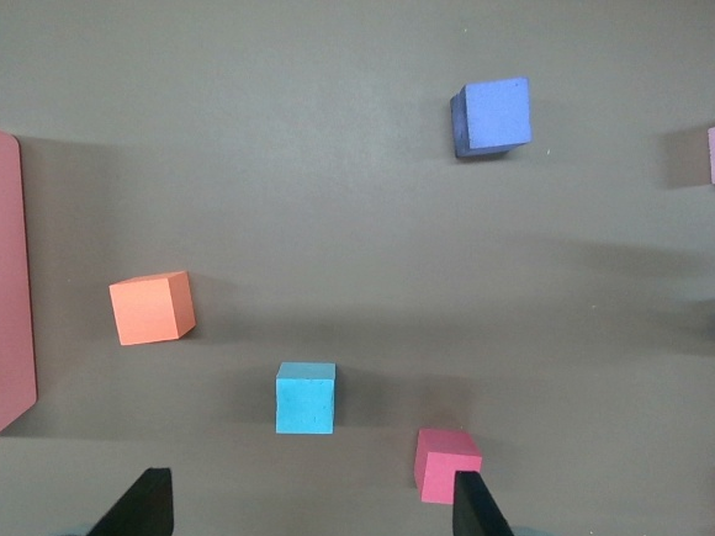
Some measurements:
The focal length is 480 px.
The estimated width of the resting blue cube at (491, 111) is 2.8 inches.
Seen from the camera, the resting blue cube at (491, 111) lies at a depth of 17.4 inches.
